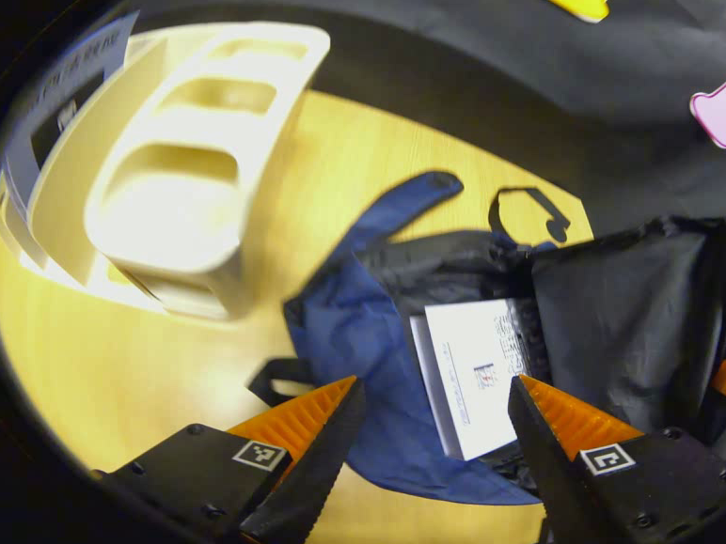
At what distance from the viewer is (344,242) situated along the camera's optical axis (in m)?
0.301

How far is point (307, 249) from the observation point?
0.304 meters

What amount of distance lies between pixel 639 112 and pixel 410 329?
19.15 inches

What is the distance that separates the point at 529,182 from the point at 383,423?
0.502 m

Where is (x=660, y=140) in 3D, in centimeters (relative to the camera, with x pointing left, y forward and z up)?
(-47.5, 25.9, 26.1)

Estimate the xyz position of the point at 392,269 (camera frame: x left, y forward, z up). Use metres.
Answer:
(-0.025, 0.254, 0.003)

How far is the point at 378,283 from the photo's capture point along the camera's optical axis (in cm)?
24.6

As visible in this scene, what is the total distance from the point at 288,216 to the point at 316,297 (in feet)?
0.382

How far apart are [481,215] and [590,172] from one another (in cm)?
27.8

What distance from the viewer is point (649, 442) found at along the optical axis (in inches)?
1.68

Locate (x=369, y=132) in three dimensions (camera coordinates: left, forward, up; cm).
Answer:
(0.3, 38.7, 22.6)

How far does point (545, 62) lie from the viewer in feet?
0.811

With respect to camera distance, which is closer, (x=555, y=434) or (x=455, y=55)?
(x=555, y=434)

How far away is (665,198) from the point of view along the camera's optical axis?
320 mm

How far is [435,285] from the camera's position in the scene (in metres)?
0.264

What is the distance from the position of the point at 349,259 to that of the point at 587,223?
1.745 ft

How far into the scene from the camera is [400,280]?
0.253 meters

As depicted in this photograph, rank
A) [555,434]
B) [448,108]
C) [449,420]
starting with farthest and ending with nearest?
[448,108]
[449,420]
[555,434]

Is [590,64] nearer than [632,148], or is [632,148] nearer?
[590,64]

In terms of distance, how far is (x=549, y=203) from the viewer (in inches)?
18.00

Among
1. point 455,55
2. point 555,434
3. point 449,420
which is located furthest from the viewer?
point 455,55

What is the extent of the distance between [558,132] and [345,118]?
0.335 m

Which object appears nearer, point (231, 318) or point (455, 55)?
point (231, 318)
